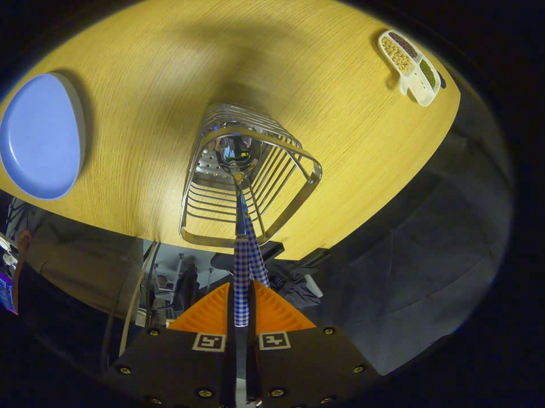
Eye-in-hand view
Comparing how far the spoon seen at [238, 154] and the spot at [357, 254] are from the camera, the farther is the spot at [357, 254].
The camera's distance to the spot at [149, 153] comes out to 16.4 cm.
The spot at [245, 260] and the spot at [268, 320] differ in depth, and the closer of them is the spot at [268, 320].
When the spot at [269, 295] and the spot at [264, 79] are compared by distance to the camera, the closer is the spot at [269, 295].
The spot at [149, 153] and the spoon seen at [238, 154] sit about 9.9 cm from each other.
